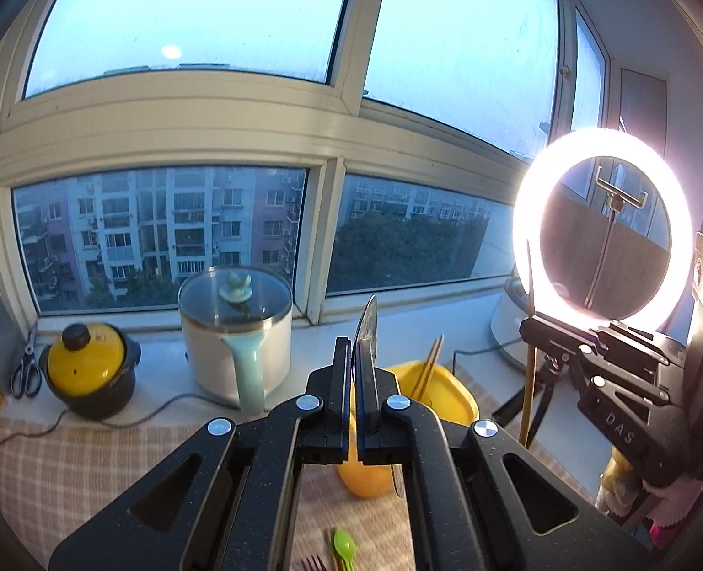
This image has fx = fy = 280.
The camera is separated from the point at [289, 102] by 14.0 in.
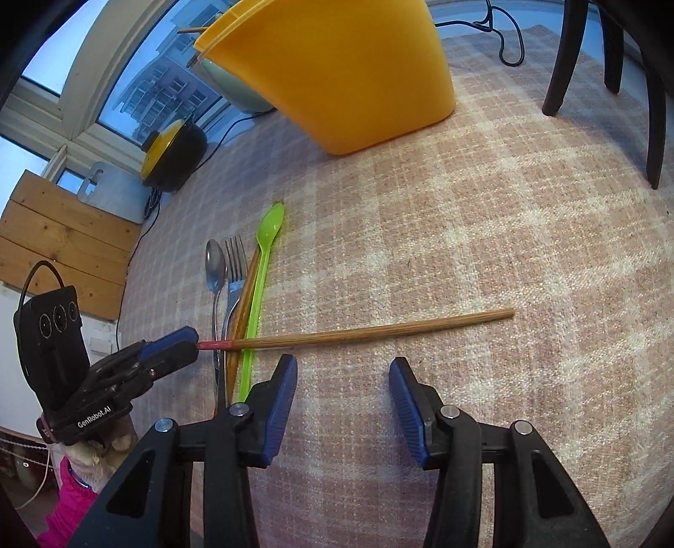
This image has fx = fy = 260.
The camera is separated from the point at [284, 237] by 7.6 in.
